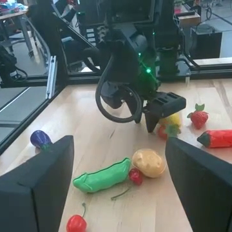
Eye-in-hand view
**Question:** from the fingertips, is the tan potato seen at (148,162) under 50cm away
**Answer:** yes

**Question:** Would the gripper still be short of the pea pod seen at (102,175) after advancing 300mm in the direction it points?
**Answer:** no

